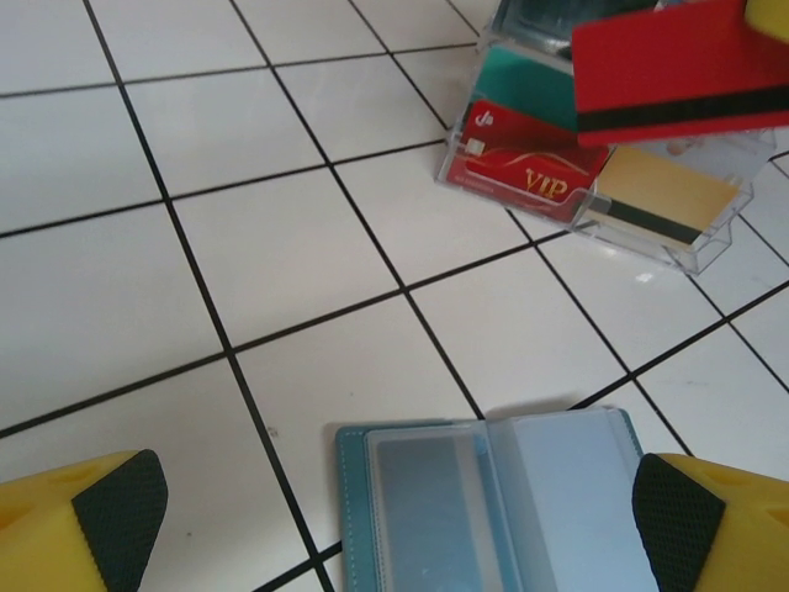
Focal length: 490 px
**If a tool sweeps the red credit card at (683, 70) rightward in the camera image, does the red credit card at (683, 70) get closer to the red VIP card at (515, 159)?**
no

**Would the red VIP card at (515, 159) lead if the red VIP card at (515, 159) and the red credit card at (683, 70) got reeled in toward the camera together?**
no

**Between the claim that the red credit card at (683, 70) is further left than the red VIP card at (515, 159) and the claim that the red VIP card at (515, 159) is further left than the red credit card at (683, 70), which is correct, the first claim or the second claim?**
the second claim

